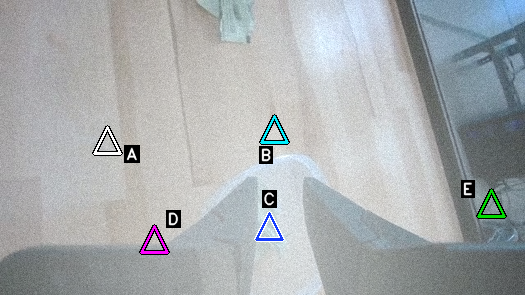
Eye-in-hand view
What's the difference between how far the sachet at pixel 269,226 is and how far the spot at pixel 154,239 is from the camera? 4.5cm.
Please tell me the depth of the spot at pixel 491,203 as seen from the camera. 222.3cm.
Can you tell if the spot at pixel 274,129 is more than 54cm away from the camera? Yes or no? No.
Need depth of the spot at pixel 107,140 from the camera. 17.3cm.
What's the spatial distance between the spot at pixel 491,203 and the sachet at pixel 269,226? 282.1cm.
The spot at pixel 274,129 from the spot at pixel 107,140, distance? 13.3cm.
